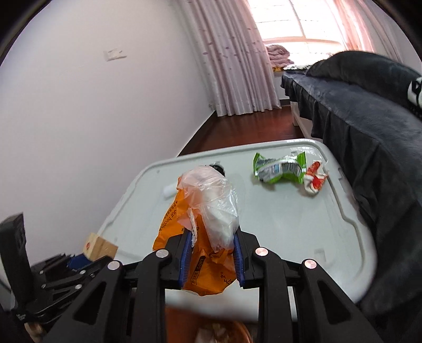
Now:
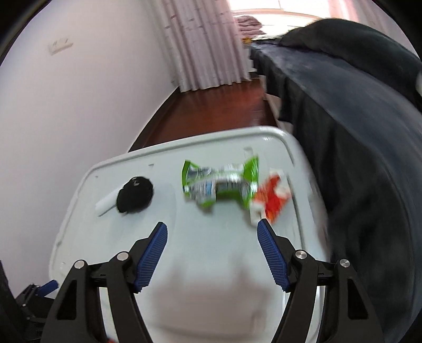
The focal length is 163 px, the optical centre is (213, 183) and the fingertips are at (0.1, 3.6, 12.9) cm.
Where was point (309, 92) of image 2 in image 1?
[333, 111]
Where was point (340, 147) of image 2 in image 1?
[355, 142]
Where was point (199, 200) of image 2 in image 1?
[267, 178]
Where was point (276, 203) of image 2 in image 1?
[318, 181]
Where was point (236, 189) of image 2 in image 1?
[292, 171]
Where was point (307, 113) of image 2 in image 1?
[333, 126]
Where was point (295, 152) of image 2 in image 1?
[326, 153]
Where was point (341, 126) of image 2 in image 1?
[353, 128]
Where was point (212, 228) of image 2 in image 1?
[276, 199]
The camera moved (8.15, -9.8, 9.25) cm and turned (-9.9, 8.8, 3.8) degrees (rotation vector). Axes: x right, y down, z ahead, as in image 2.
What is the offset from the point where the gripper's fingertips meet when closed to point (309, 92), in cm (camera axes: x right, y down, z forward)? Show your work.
Match in image 1: (333, 111)
Lens distortion: too large to triangulate
Depth by eye ≈ 21.3 cm
Right of the camera ≈ 16.7 cm
Down from the camera ≈ -15.7 cm
Offset = (right, down, depth) − fingertips = (16.7, -15.7, 21.3) − (0.1, 3.6, 12.9) = (16.6, -19.3, 8.4) cm
Between the fingers? no
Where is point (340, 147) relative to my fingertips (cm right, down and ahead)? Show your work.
Match in image 1: (355, 142)
Lens distortion: too large to triangulate
Depth by eye ≈ 15.3 cm
Right of the camera ≈ 15.9 cm
Down from the camera ≈ -4.4 cm
Offset = (right, down, depth) − fingertips = (15.9, -4.4, 15.3) − (0.1, 3.6, 12.9) = (15.8, -8.0, 2.4) cm
Between the fingers? no
